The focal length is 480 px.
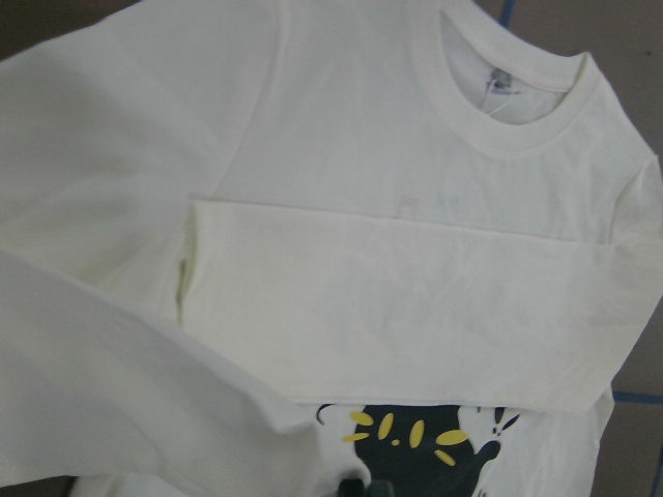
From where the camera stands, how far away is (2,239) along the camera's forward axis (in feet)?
0.751

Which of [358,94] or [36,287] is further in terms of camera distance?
[358,94]

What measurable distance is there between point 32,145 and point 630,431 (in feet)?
1.938

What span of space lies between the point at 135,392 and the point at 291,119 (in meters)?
0.177

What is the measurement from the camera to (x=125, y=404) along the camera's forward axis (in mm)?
194

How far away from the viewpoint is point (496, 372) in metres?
0.398

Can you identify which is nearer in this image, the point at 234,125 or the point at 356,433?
the point at 234,125

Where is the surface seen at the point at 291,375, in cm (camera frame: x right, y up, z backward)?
(-2.6, -7.9, -30.8)

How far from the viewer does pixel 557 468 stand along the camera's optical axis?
45.4 centimetres

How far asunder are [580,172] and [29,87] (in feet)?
1.360

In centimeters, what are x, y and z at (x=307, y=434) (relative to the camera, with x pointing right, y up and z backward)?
(-0.9, -6.5, -17.0)

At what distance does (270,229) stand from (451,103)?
0.165 metres

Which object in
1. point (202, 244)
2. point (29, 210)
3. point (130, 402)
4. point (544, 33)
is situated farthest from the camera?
point (544, 33)

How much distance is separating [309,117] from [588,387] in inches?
13.71

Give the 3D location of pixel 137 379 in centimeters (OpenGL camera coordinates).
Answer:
(-7.8, -5.1, -19.2)

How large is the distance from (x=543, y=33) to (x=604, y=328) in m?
0.267

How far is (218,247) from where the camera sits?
278mm

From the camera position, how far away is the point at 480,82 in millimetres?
359

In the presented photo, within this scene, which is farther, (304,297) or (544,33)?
(544,33)

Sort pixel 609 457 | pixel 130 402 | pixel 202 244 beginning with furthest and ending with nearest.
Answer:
pixel 609 457 > pixel 202 244 > pixel 130 402

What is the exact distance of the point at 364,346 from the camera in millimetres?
333

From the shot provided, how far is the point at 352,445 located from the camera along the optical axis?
1.113 ft

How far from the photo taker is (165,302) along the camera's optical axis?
26.7cm
